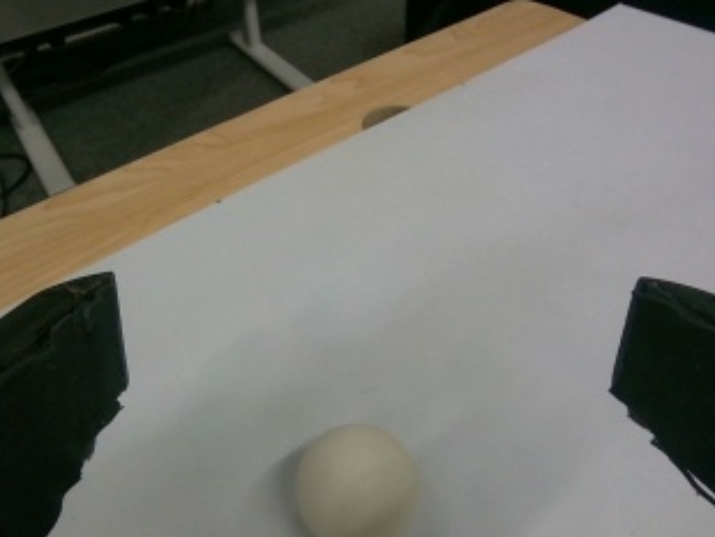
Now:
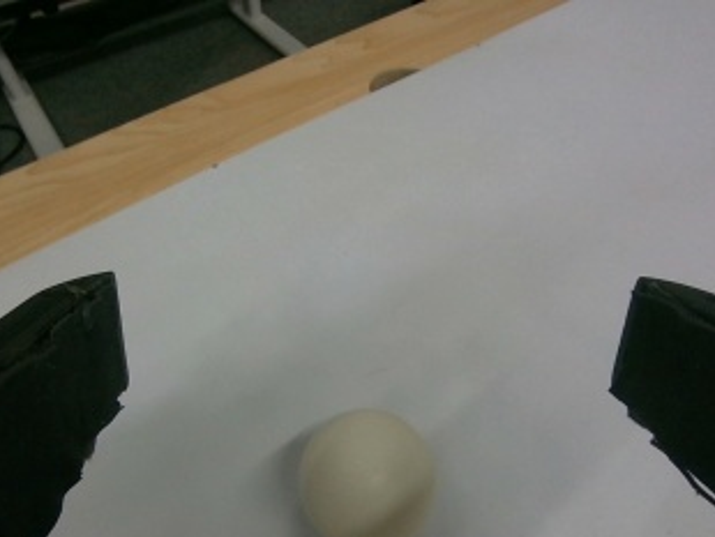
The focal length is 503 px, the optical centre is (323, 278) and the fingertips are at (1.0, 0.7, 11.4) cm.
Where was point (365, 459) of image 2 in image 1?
[354, 469]
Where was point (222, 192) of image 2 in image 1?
[225, 226]
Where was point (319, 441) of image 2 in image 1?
[313, 454]
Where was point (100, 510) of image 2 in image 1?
[102, 519]
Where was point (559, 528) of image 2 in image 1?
[545, 532]
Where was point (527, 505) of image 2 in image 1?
[512, 511]
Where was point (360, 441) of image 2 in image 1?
[349, 453]
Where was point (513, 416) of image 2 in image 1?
[501, 428]
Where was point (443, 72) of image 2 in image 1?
[432, 109]
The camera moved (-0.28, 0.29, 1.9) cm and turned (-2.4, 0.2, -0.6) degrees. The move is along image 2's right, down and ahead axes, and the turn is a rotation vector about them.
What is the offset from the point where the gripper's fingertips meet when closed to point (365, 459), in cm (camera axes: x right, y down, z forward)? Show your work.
Same point in image 1: (354, 469)
Lens distortion: small
With the camera's turn undone = (354, 469) rotated by (2.4, -0.2, 0.6) degrees = (350, 446)
Shift in x = 350 - 365 = -15 px
Pixels from centre = 350 - 323 = 27 px
Depth = (focal length · move right - pixels from centre · move ahead) / shift = (503 · (-0.28) - 27 · 1.9) / (-15) = (-140.84 - 51.3) / (-15) = -192.14 / (-15) = 12.8 cm
Right of the camera = (x - centre x) · depth / focal length = (365 - 323) · 12.8 / 503 = 1.1 cm
Down from the camera = (y - centre y) · depth / focal length = (459 - 278) · 12.8 / 503 = 4.6 cm
From the fingertips = (right, down, depth) - fingertips = (1.1, 4.6, 12.8) - (1.0, 0.7, 11.4) = (0.1, 3.9, 1.4) cm
Would closing now pinch that exact spot? no
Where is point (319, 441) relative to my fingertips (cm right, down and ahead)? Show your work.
Same point in image 1: (313, 454)
Lens distortion: small
With the camera's turn undone = (313, 454) rotated by (2.4, -0.2, 0.6) degrees = (310, 431)
Shift in y = 431 - 441 = -10 px
Pixels from centre = 431 - 278 = 153 px
Depth = (focal length · move down - pixels from centre · move ahead) / shift = (503 · 0.29 - 153 · 1.9) / (-10) = (145.87 - 290.7) / (-10) = -144.83 / (-10) = 14.5 cm
Right of the camera = (x - centre x) · depth / focal length = (319 - 323) · 14.5 / 503 = -0.1 cm
Down from the camera = (y - centre y) · depth / focal length = (441 - 278) · 14.5 / 503 = 4.7 cm
From the fingertips = (right, down, depth) - fingertips = (-0.1, 4.7, 14.5) - (1.0, 0.7, 11.4) = (-1.1, 4.0, 3.1) cm
Would closing now pinch that exact spot? no
